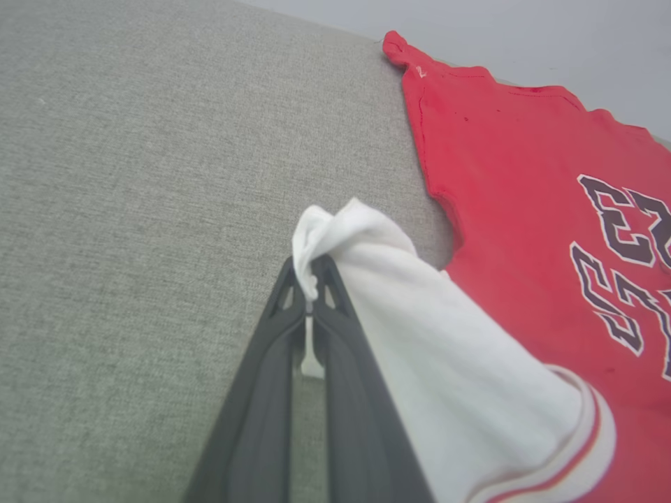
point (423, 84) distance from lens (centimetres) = 27.7
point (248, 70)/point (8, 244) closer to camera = point (8, 244)
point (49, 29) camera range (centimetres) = 22.2
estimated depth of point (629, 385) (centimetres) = 17.0
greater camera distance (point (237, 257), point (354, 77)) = point (354, 77)
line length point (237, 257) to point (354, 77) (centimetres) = 20.0
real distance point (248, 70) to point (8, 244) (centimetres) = 18.6
